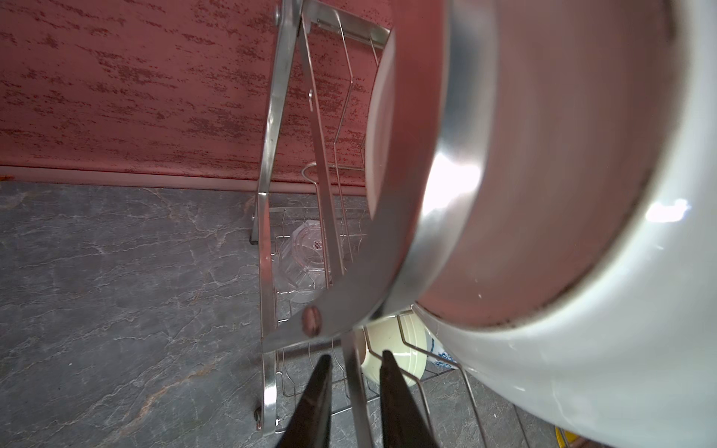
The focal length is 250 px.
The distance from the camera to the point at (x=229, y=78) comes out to 293 millimeters.
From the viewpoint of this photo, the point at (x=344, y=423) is 363 millimeters away.
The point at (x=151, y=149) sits 367 millimeters from the camera.
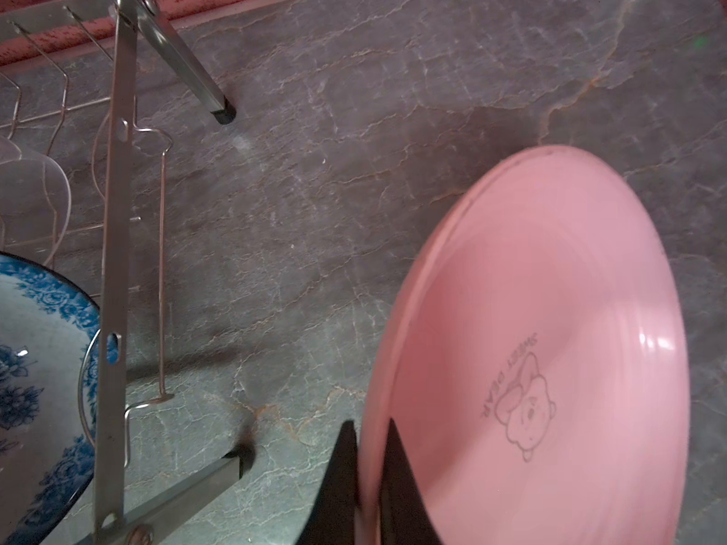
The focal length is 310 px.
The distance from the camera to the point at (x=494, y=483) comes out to 128 millimeters.
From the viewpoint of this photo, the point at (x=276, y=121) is 231 millimeters away.
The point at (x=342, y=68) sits 233 millimeters from the camera.
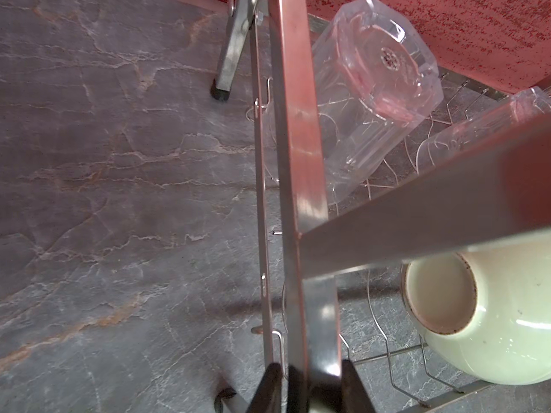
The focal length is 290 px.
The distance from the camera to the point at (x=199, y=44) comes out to 274 millimeters.
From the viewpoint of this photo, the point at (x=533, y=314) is 138 millimeters away.
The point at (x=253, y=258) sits 235 millimeters from the camera.
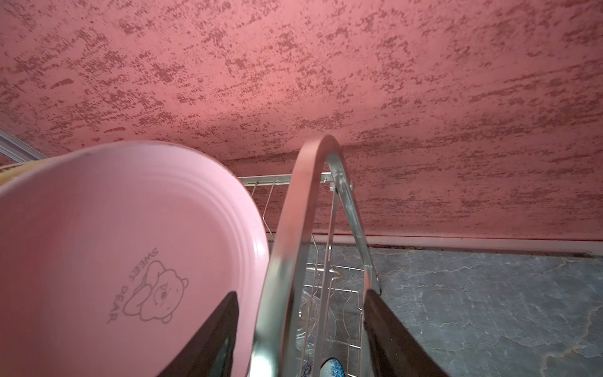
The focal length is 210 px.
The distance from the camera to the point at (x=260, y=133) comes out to 328 millimeters.
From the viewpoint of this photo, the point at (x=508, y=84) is 217 millimeters away.
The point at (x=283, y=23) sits 210 millimeters from the camera.
